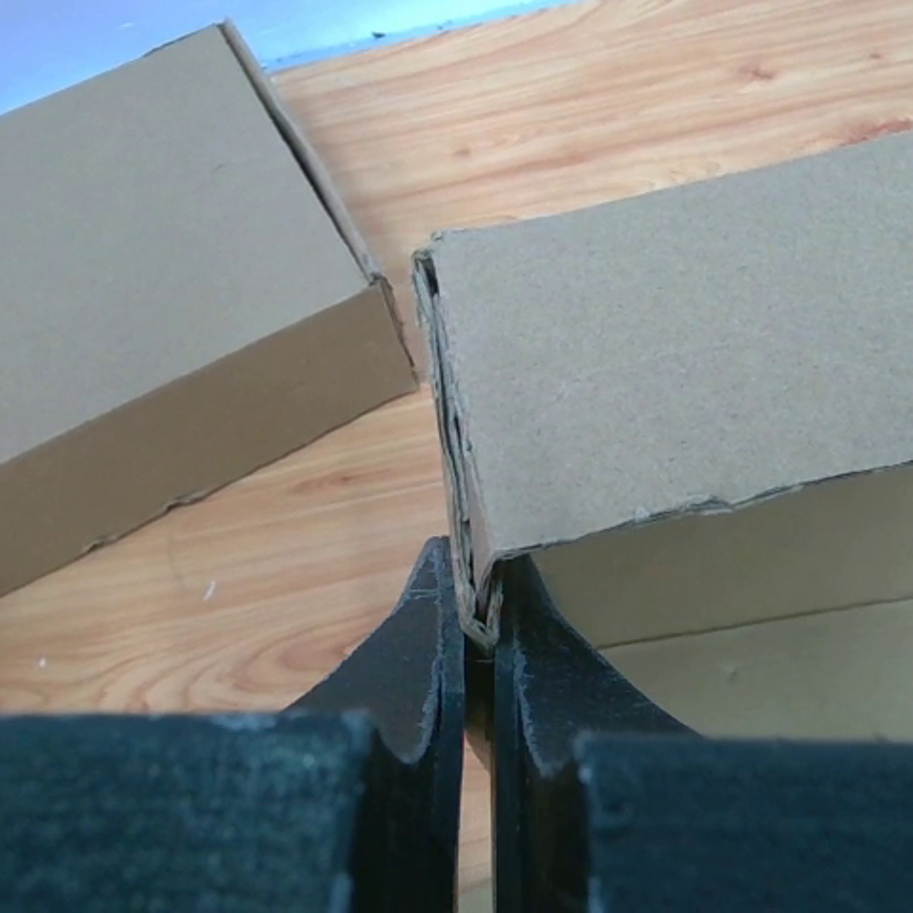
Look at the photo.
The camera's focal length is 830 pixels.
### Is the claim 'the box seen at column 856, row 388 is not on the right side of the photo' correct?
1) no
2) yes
1)

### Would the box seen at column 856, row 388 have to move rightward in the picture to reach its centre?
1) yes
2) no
2)

